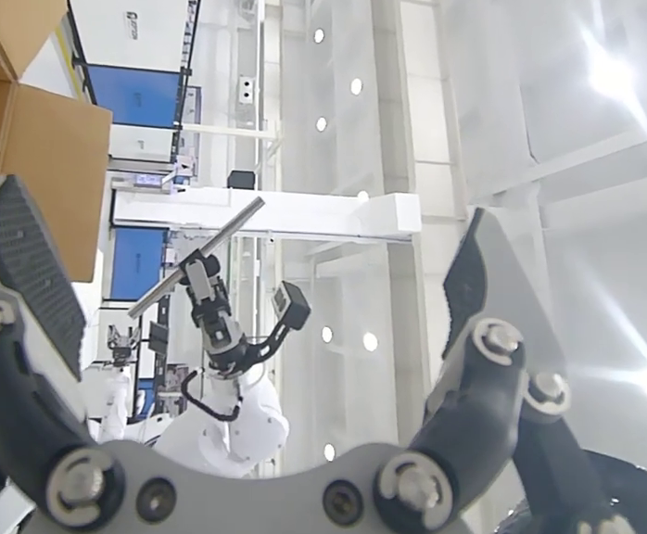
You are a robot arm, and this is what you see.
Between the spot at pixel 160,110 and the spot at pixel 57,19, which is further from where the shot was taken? spot at pixel 160,110
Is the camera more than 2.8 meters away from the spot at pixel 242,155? yep
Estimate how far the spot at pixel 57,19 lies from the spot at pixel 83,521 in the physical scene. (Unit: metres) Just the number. 0.60
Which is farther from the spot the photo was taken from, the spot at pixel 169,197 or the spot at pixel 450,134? spot at pixel 169,197
